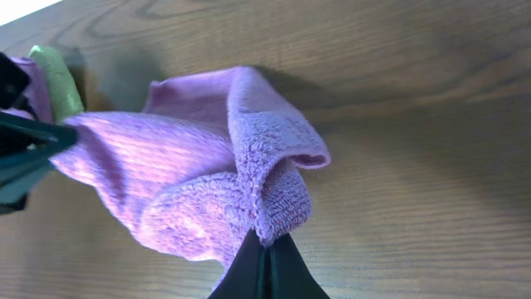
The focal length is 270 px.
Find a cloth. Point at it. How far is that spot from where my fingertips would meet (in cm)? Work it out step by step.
Where the fingertips would meet: pixel (262, 247), depth ≈ 9.5 cm
Cloth: pixel (67, 105), depth ≈ 39.8 cm
Ahead = object depth - fingertip depth = 39.8 - 9.5 = 30.3 cm
Right of the fingertips ≈ -29.2 cm
Down from the fingertips ≈ -9.9 cm
Total distance = √(ahead² + right² + down²) = √(30.3² + (-29.2)² + (-9.9)²) = 43.2 cm
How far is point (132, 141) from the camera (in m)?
0.215
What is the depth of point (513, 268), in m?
0.207
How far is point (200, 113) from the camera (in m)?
0.325
